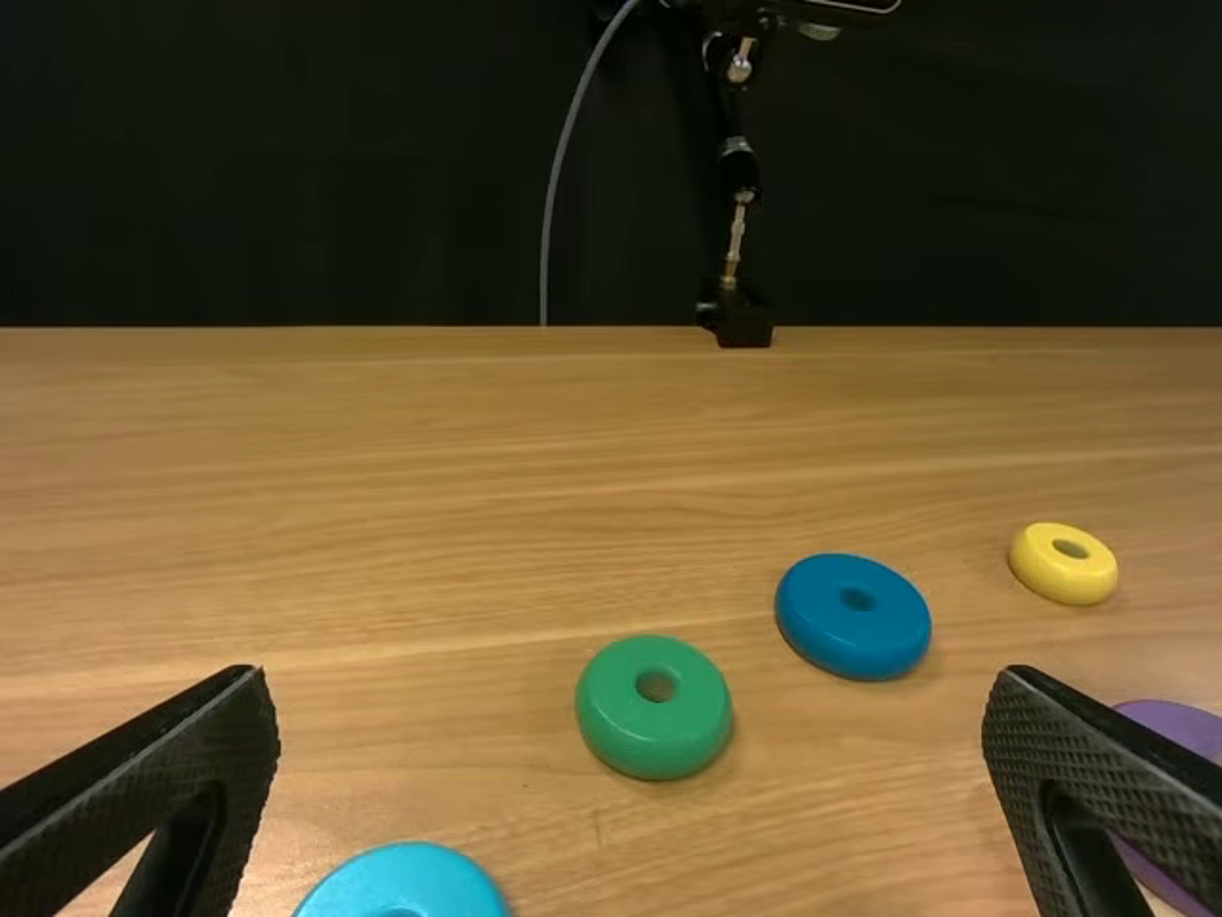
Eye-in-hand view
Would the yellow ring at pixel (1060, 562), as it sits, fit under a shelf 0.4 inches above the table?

nope

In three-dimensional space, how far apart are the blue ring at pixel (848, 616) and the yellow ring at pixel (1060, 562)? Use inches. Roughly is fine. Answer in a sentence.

Measured point to point, the blue ring at pixel (848, 616) and the yellow ring at pixel (1060, 562) are 5 inches apart.

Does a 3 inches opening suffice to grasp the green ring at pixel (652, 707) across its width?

yep

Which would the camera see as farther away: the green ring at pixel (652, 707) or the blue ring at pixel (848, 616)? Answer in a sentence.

When the green ring at pixel (652, 707) and the blue ring at pixel (848, 616) are compared by camera distance, the farther is the blue ring.

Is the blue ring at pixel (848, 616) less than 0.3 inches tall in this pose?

nope

